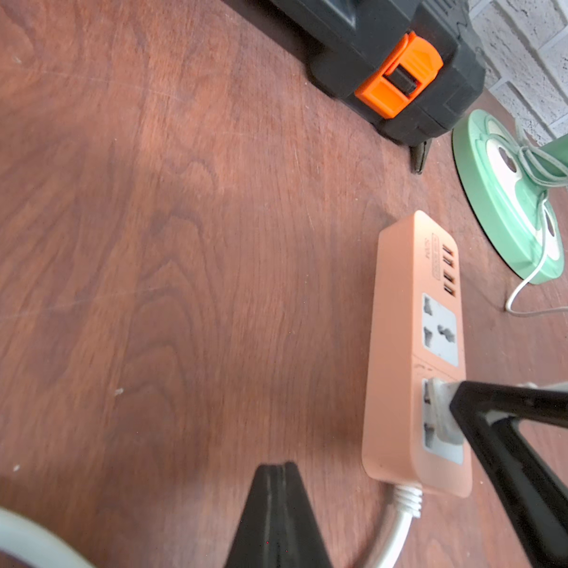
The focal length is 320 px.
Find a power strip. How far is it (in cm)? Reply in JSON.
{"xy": [410, 452], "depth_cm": 14.4}
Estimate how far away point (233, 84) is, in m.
0.187
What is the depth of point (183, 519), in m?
0.112
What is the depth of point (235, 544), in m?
0.062
